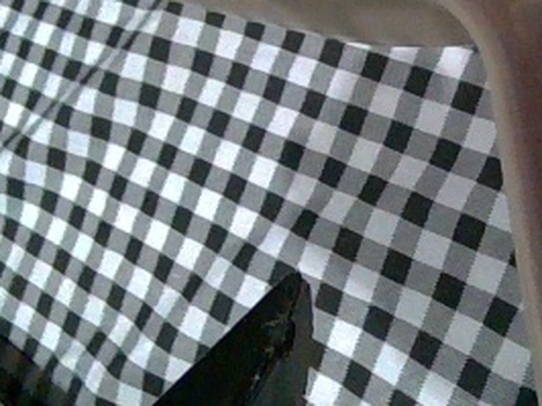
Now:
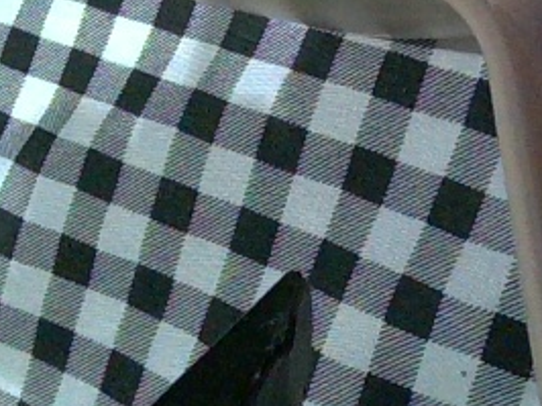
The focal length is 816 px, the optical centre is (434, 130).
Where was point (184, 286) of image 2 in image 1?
[401, 320]
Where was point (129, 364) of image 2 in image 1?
[363, 369]
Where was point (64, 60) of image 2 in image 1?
[322, 163]
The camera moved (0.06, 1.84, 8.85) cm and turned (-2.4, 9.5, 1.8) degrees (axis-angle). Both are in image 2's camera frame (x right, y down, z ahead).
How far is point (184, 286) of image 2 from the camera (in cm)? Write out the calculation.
Same point in image 1: (401, 320)
Lens distortion: small
Corrected for the turn = (401, 320) rotated by (2.4, -9.5, -1.8) degrees = (270, 291)
Parallax in x = 270 - 184 = 86 px
Pixels from centre = 270 - 434 = -164 px
Depth = (focal length * move right - pixels from centre * move ahead) / parallax = (816 * 0.06 - (-164) * 8.85) / 86 = (48.96 - (-1451.4)) / 86 = 1500.36 / 86 = 17.4 cm
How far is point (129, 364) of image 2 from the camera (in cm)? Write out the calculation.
Same point in image 1: (363, 369)
Lens distortion: small
Corrected for the turn = (363, 369) rotated by (2.4, -9.5, -1.8) degrees = (232, 343)
Parallax in x = 232 - 129 = 103 px
Pixels from centre = 232 - 434 = -202 px
Depth = (focal length * move right - pixels from centre * move ahead) / parallax = (816 * 0.06 - (-202) * 8.85) / 103 = (48.96 - (-1787.7)) / 103 = 1836.66 / 103 = 17.8 cm
